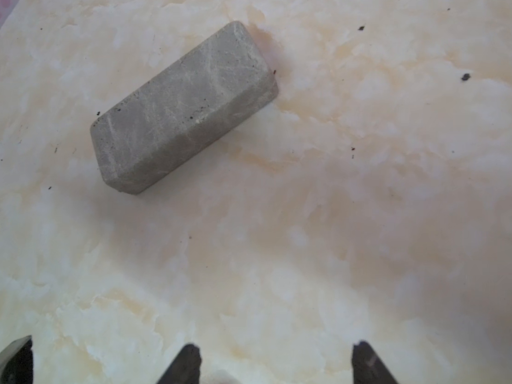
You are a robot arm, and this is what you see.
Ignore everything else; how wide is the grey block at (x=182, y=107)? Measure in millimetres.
about 72 mm
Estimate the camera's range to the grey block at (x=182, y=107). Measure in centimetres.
about 24.9 cm
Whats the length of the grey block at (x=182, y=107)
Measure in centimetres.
about 15.8 cm
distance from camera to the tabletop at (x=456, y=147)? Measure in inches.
about 8.4 in
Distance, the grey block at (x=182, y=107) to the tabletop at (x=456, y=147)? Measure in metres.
about 0.205 m
